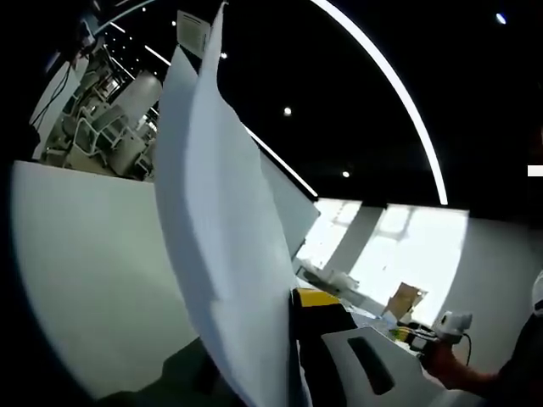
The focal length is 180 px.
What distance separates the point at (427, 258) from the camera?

approximately 198 cm

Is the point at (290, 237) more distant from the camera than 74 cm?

yes

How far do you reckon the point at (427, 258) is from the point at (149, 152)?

approximately 506 cm

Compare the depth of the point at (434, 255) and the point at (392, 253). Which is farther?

the point at (392, 253)

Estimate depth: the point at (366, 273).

approximately 265 cm

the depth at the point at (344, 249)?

approximately 334 cm

